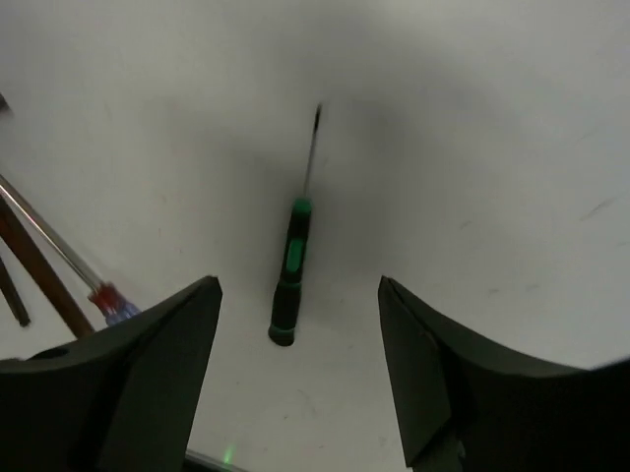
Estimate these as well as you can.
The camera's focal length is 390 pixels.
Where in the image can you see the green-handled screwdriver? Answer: x=288, y=290
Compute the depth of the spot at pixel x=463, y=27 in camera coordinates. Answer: about 17.2 cm
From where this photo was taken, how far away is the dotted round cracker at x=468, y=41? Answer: can't see any dotted round cracker
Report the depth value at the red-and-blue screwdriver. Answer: about 26.2 cm
